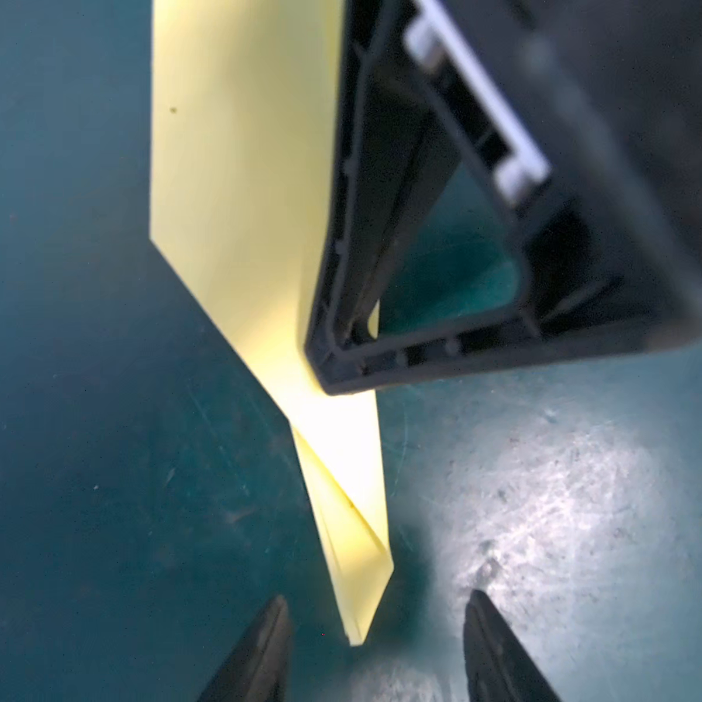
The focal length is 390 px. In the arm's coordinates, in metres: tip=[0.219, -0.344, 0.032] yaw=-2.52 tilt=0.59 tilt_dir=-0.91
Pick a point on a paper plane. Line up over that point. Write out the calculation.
Paper plane: at (244, 212)
Where the gripper would land: (375, 555)
Offset right in the image ≈ -0.042 m
Offset up in the image ≈ 0.100 m
Image right, in the arm's axes = (cos(yaw), sin(yaw)) = (cos(-2.52), sin(-2.52)) = (-0.813, -0.582)
Image up, in the arm's axes = (-sin(yaw), cos(yaw)) = (0.582, -0.813)
Move = offset right × image right + offset up × image up = -0.042 × (-0.813, -0.582) + 0.100 × (0.582, -0.813) = (0.092, -0.057) m
Goal = tip + move = (0.219, -0.344) + (0.092, -0.057) = (0.311, -0.401) m
Length of the move = √(0.092² + (-0.057)²) = 0.108 m
Lined up before the move (within 0.02 m)? 0.108 ≥ 0.02, so no
